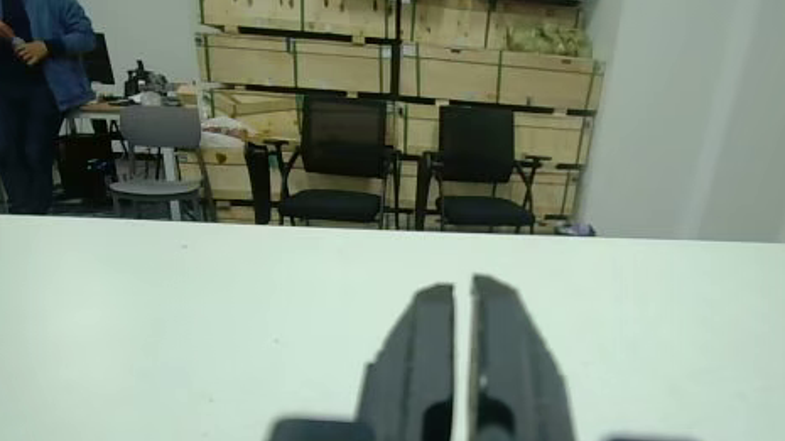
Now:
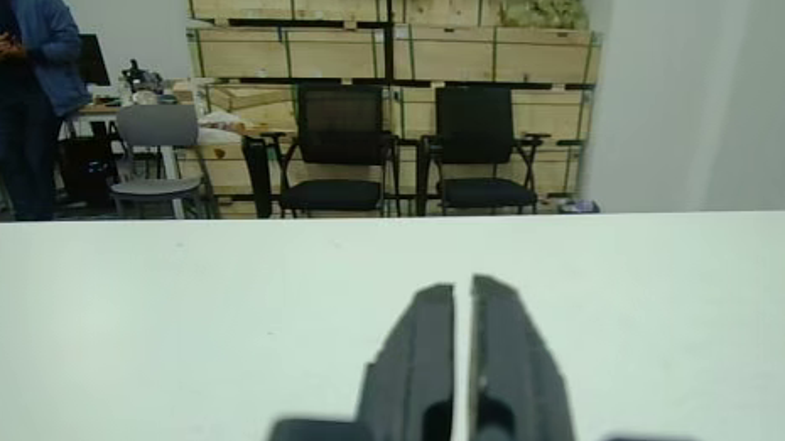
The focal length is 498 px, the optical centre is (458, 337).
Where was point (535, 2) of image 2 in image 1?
[541, 28]
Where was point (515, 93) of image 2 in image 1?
[518, 116]
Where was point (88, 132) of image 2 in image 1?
[89, 130]
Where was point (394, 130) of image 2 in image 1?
[396, 145]
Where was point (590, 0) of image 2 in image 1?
[594, 30]
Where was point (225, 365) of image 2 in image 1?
[231, 370]
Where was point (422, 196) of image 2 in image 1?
[422, 211]
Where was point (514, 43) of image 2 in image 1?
[518, 66]
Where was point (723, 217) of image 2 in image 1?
[724, 247]
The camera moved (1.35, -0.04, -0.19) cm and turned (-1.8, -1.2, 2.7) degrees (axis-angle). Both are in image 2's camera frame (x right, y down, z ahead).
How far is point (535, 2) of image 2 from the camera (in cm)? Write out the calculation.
In image 1: (541, 28)
Lens distortion: small
Without the rotation = (541, 28) rotated by (1.8, 1.2, -2.7) degrees = (538, 1)
Shift in x = 538 − 535 = 3 px, too small to triangulate
Depth by eye ≈ 256.5 cm
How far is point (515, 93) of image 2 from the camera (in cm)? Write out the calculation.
In image 1: (518, 116)
Lens distortion: small
Without the rotation = (518, 116) rotated by (1.8, 1.2, -2.7) degrees = (519, 94)
Shift in x = 519 − 515 = 4 px, too small to triangulate
Depth by eye ≈ 256.4 cm
